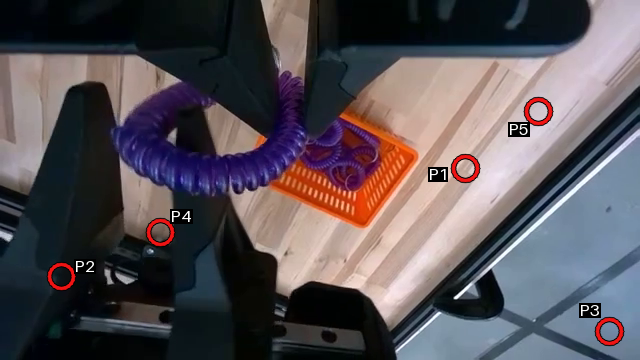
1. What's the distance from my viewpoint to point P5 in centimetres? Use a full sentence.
In this image, the depth of point P5 is roughly 34.6 centimetres.
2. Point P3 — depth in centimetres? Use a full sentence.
Relative to the camera, point P3 sits at a depth of 174.1 centimetres.
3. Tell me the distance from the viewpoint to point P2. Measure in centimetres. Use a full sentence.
Measured from the camera, point P2 is 9.1 centimetres away.
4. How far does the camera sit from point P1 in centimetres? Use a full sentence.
In this image, the depth of point P1 is roughly 39.0 centimetres.
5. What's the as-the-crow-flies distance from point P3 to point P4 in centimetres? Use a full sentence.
Point P4 lies at a distance from point P3 of about 233.3 centimetres.
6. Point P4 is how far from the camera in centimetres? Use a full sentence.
Relative to the camera, point P4 sits at a depth of 49.9 centimetres.
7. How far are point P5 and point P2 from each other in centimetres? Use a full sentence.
A straight line from point P5 to point P2 would be 41.4 centimetres long.
